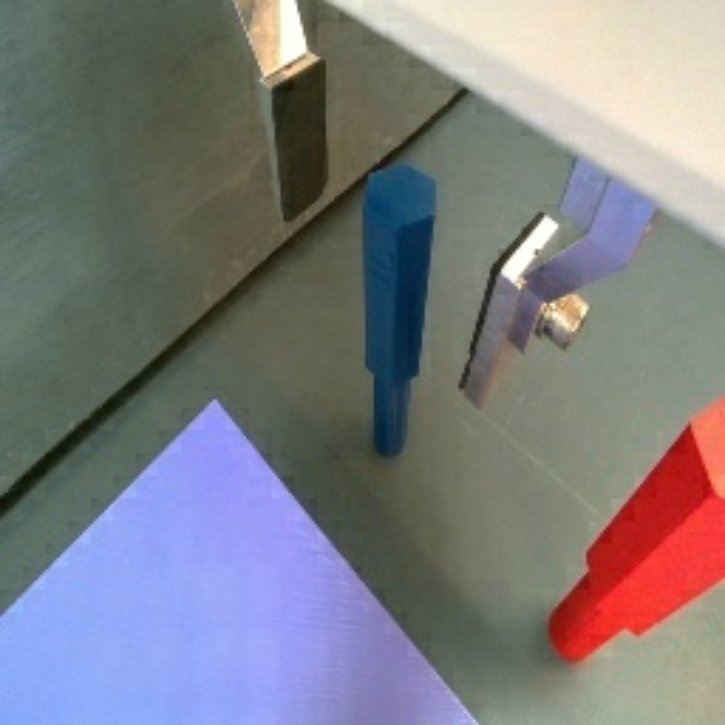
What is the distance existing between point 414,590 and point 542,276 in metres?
0.109

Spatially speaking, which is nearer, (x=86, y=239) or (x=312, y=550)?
(x=312, y=550)

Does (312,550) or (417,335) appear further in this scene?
(417,335)

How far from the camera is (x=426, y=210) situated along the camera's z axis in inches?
4.74

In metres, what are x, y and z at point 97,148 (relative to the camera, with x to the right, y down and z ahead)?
(-0.120, -0.076, 0.205)

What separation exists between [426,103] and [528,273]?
242 millimetres

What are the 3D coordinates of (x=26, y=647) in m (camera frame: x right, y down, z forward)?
(-0.086, 0.056, 0.116)

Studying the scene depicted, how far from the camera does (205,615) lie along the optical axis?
0.388 ft

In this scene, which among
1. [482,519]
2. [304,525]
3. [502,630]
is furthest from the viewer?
[482,519]

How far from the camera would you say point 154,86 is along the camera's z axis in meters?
0.218

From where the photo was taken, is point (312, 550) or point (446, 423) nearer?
point (312, 550)

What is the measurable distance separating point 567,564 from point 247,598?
0.414ft

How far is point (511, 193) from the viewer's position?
284mm

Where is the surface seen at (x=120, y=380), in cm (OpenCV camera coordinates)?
(-11.1, 0.5, 21.1)

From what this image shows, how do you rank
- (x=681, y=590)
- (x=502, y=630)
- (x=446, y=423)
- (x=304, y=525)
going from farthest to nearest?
(x=446, y=423) > (x=502, y=630) > (x=304, y=525) > (x=681, y=590)

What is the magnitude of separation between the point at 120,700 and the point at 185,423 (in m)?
0.113

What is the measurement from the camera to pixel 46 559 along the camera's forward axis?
0.599 ft

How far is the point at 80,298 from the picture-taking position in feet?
0.664

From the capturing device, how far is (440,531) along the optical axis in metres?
0.183

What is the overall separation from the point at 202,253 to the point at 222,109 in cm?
6.0

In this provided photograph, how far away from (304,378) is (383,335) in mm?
83

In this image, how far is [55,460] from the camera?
0.205 metres

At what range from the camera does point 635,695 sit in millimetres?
153
